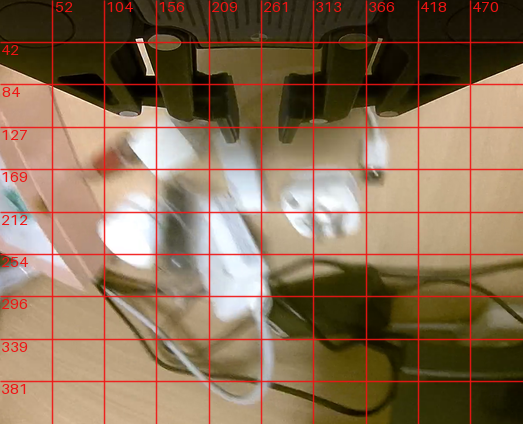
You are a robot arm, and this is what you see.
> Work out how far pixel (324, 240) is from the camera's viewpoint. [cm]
It's roughly 23.7 cm from the lens.
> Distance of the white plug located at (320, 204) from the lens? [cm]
It's about 18.7 cm away.
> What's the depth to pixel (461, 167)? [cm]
Looks like 16.3 cm.
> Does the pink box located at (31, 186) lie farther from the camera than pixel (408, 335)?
no
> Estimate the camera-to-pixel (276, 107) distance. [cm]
About 17.5 cm.
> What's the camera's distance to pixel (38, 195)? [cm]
The camera is 21.8 cm from pixel (38, 195).
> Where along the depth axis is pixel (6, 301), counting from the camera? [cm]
34.9 cm from the camera.
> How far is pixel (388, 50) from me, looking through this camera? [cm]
Maybe 7.1 cm.
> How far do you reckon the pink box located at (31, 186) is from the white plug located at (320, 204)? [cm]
~22.0 cm
